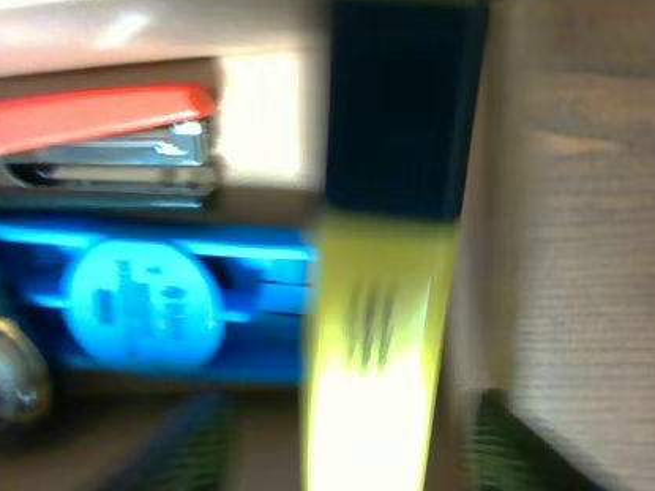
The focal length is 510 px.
Measured from the camera, the surface at (59, 376) is 190 mm away.
The camera sees the surface at (29, 349) at a depth of 177 mm.
The scene depth at the surface at (164, 412) is 210 mm.
By my estimate, the surface at (65, 226) is 175 mm from the camera.
The surface at (168, 390) sits 213 mm from the camera.
